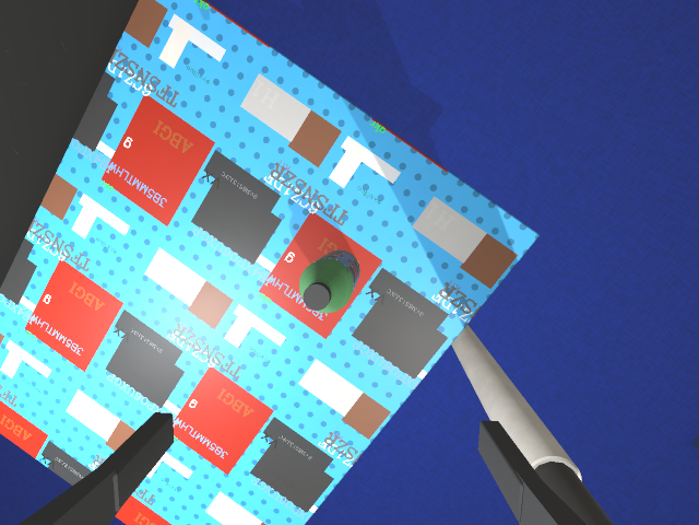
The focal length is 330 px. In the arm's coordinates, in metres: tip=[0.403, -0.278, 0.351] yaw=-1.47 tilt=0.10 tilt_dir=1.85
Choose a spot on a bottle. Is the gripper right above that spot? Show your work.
Bottle: at (331, 280)
Spot straight below the gripper: (374, 257)
Error right in the image ≈ -0.045 m
Error up in the image ≈ -0.010 m
Image right, in the arm's axes = (cos(yaw), sin(yaw)) = (cos(-1.47), sin(-1.47)) = (0.101, -0.995)
Image up, in the arm's axes = (-sin(yaw), cos(yaw)) = (0.995, 0.101)
Move = error right × image right + error up × image up = -0.045 × (0.101, -0.995) + (-0.010) × (0.995, 0.101) = (-0.014, 0.044) m
Goal = tip + move = (0.403, -0.278) + (-0.014, 0.044) = (0.389, -0.234) m
Distance to move = √((-0.014)² + 0.044²) = 0.046 m
Lined up (within 0.02 m)? 0.046 ≥ 0.02, so no
